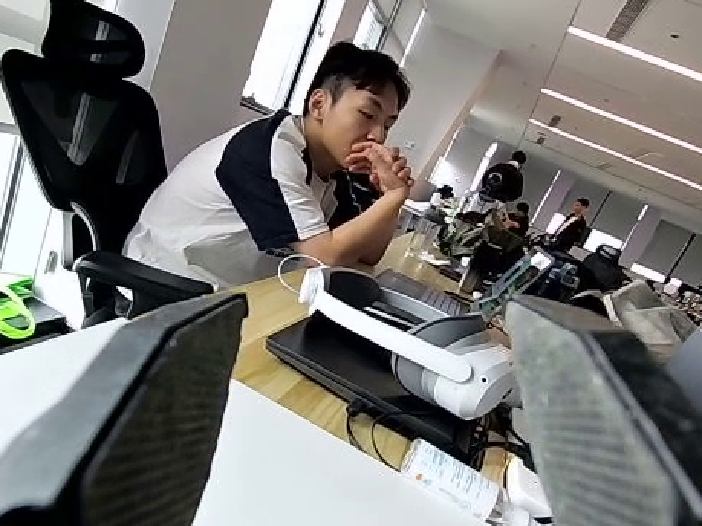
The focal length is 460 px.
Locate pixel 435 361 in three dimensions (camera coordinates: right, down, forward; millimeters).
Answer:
(92, 107, 493)

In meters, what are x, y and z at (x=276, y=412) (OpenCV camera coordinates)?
(-0.072, 0.143, 0.440)

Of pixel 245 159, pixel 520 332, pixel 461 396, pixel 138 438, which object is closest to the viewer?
pixel 138 438

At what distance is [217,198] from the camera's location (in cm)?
97.8

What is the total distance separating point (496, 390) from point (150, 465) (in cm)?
49.1

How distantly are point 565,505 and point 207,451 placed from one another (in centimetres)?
6.0

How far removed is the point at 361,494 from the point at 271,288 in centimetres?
47.6

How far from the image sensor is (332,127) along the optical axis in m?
0.980

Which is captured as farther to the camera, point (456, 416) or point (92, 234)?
point (92, 234)

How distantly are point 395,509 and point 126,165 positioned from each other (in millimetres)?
1144

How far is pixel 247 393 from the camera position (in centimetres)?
45.1

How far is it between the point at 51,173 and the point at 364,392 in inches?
33.82

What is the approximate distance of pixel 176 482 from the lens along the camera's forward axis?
0.069 m

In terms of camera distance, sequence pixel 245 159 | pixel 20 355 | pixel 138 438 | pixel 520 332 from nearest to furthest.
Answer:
pixel 138 438 < pixel 520 332 < pixel 20 355 < pixel 245 159

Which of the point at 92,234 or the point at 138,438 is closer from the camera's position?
the point at 138,438

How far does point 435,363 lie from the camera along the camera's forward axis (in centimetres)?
49.3

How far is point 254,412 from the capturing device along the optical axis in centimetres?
42.7

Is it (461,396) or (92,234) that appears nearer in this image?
(461,396)

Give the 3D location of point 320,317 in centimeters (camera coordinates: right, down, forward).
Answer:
(-4.2, 7.5, 63.4)

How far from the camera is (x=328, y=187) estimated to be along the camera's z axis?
107.5 cm

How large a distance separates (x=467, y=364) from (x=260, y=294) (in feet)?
1.250

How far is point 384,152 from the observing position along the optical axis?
971 mm

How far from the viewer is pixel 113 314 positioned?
3.739ft
